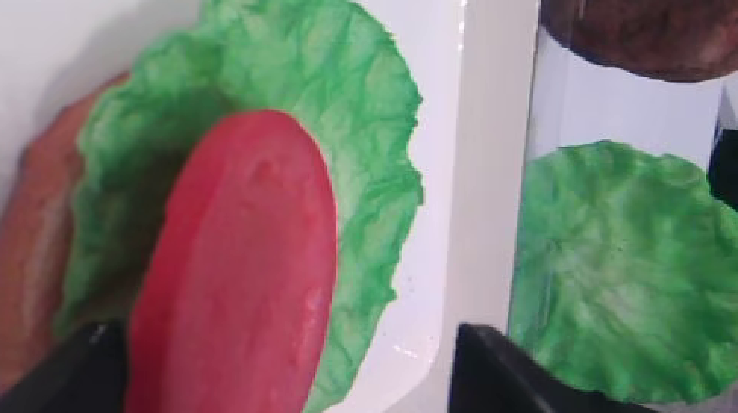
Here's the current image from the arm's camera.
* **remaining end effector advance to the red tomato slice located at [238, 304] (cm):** 1.3
